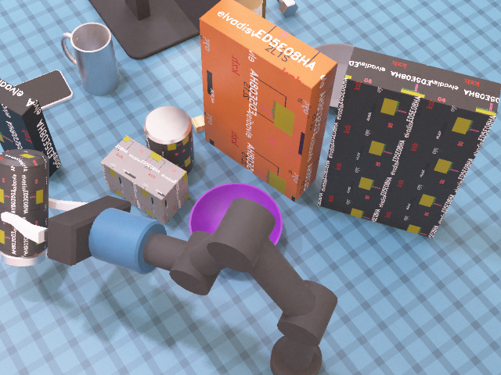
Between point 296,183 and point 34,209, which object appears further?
point 296,183

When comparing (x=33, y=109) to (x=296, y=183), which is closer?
(x=33, y=109)

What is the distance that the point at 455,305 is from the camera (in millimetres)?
1063

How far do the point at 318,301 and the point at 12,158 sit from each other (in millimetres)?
447

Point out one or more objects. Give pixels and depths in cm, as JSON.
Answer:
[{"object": "jar", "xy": [23, 203], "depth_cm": 95.4}]

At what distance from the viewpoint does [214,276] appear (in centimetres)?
85.4

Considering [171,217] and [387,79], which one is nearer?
[387,79]

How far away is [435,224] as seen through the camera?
3.563 ft

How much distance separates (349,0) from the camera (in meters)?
1.394

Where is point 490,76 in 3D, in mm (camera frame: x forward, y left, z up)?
(1300, -437, 202)

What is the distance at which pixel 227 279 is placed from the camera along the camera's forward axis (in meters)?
1.076

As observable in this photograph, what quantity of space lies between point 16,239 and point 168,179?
0.779 feet

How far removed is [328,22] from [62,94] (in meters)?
0.514

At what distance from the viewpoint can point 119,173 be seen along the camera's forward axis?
1079 mm

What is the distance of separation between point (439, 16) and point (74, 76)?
0.699m

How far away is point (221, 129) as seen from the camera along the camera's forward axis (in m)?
1.144

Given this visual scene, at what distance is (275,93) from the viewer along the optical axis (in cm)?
96.8

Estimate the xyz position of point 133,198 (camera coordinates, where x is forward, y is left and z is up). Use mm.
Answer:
(1121, 184, -18)
